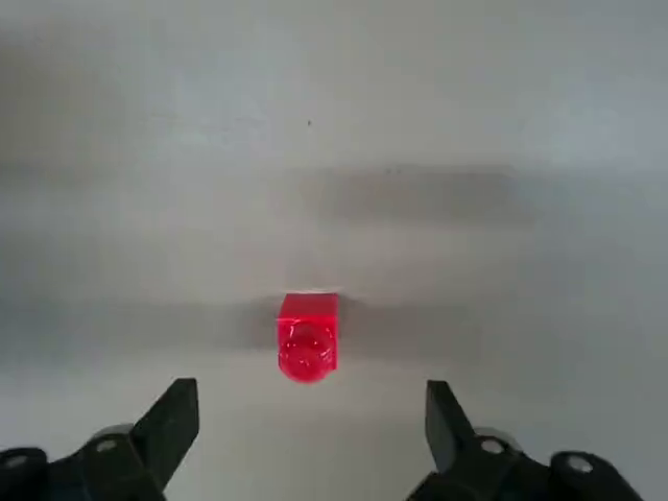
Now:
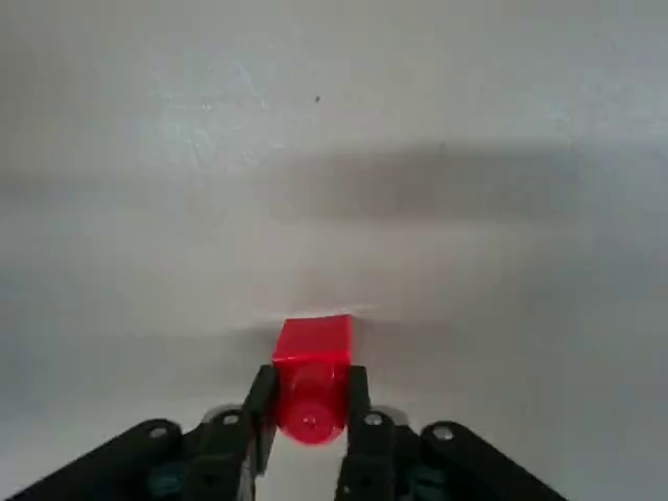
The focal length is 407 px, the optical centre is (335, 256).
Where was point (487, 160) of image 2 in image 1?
[437, 174]
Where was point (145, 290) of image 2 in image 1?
[166, 268]
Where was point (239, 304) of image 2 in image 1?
[242, 280]
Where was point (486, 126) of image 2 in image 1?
[437, 149]
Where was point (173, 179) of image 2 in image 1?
[194, 179]
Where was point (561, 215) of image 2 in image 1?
[491, 217]
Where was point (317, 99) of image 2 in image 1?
[309, 123]
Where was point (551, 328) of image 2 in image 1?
[484, 304]
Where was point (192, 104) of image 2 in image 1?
[211, 122]
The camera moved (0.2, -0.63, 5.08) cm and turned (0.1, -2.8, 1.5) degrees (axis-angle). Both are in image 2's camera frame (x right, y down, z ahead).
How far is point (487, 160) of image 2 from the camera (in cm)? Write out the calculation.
Match in image 1: (437, 174)
Lens distortion: small
With the camera's turn undone = (437, 174) rotated by (-0.1, 2.8, -1.5) degrees = (456, 171)
Shift in x = 456 - 487 = -31 px
Pixels from centre = 456 - 335 = 121 px
Depth = (focal length * move right - pixels from centre * move ahead) / shift = (407 * 0.2 - 121 * 5.08) / (-31) = (81.4 - 614.68) / (-31) = -533.28 / (-31) = 17.2 cm
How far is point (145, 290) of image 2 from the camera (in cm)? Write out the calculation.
Match in image 1: (166, 268)
Lens distortion: small
With the camera's turn undone = (166, 268) rotated by (-0.1, 2.8, -1.5) degrees = (189, 273)
Shift in x = 189 - 145 = 44 px
Pixels from centre = 189 - 335 = -146 px
Depth = (focal length * move right - pixels from centre * move ahead) / shift = (407 * 0.2 - (-146) * 5.08) / 44 = (81.4 - (-741.68)) / 44 = 823.08 / 44 = 18.7 cm
